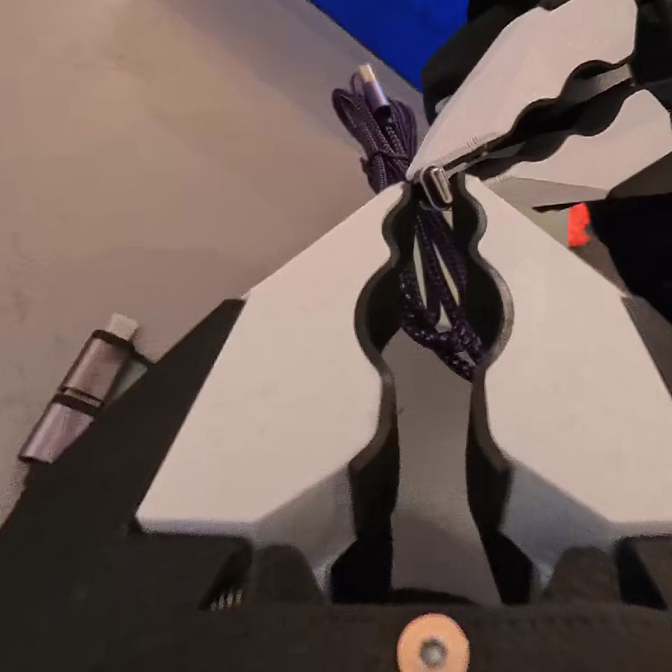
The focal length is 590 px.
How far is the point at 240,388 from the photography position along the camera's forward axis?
0.084 m

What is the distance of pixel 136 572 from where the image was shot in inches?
2.66

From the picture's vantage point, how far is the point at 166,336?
0.260m

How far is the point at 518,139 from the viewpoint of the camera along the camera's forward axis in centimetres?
19.2

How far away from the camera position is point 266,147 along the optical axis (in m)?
0.336

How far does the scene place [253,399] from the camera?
3.24 inches

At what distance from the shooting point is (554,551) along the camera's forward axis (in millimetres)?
70

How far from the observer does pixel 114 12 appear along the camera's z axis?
1.058ft

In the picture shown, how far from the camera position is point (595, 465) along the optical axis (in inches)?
2.66

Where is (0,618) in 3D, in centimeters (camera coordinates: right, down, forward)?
(-3.0, 2.5, 6.6)
